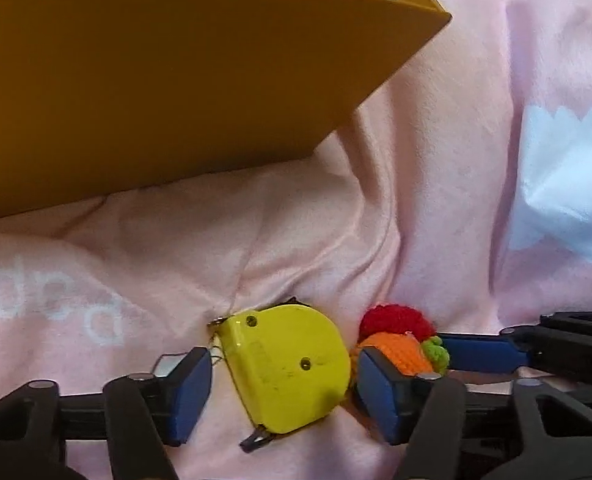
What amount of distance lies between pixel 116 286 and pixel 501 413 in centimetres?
13.7

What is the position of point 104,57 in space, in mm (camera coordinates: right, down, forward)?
(-52, -51, 110)

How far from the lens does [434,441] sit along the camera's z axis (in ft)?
0.242

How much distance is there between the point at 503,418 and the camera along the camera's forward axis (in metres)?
0.085

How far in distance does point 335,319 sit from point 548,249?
4.86 inches

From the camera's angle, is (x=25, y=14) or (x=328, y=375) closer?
(x=25, y=14)

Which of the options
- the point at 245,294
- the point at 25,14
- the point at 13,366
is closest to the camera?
the point at 25,14

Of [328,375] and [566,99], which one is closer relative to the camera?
[328,375]

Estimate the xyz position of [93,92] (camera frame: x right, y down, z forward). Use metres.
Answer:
(-0.060, -0.044, 0.122)

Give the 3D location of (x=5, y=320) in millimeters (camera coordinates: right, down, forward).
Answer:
(-102, 28, 135)

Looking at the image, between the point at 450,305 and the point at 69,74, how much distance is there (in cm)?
20.7

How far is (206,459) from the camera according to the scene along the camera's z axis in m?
0.167

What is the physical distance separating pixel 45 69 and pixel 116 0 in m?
0.028

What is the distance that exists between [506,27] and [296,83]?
175mm

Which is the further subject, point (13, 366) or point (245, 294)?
point (245, 294)

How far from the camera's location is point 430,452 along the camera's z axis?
70mm

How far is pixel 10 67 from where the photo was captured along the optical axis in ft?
0.308

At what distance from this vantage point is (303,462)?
17.9 cm

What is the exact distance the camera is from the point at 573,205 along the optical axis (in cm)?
20.9

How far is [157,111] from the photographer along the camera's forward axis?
148 mm

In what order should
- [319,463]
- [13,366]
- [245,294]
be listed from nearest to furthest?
[13,366] < [319,463] < [245,294]

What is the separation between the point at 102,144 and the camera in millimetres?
150

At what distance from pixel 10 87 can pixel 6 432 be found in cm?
8.7
